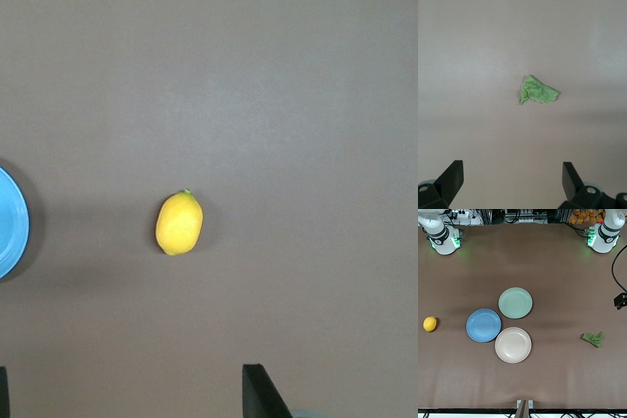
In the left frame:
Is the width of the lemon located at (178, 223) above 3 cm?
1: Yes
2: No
1
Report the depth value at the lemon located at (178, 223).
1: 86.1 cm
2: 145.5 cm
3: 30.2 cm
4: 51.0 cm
4
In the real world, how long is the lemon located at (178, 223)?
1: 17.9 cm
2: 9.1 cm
2
